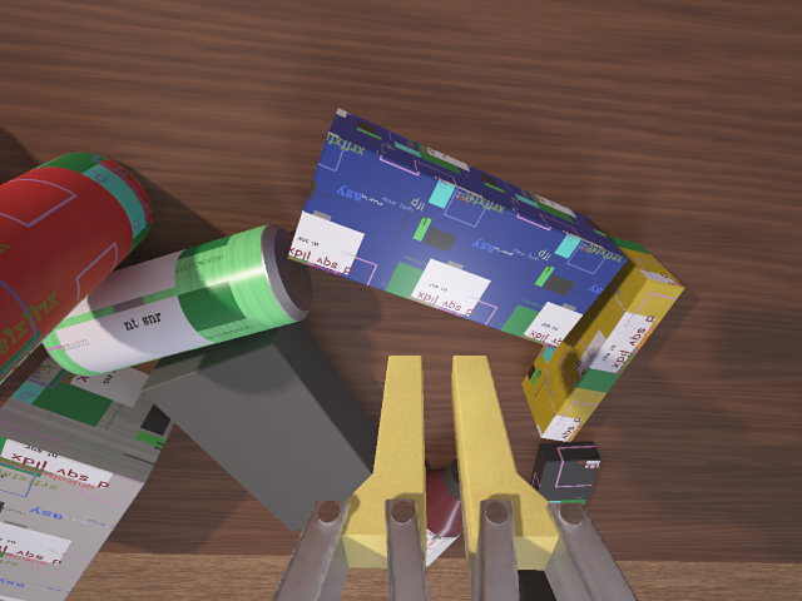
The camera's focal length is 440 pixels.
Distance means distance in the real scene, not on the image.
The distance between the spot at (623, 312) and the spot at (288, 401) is 7.6 inches.
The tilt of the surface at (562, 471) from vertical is 90°.
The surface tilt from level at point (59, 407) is 90°.
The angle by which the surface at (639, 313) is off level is 0°.
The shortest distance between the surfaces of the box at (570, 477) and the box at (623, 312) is 2.5 inches.
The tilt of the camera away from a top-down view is 35°.
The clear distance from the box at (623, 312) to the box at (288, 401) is 4.6 inches.
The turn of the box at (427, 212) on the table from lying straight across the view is 23°.
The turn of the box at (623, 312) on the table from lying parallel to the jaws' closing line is 74°.
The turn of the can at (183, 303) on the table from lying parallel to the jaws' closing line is 16°.
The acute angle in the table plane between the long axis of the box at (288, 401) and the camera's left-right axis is 68°.
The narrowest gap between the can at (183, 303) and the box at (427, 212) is 0.3 inches.
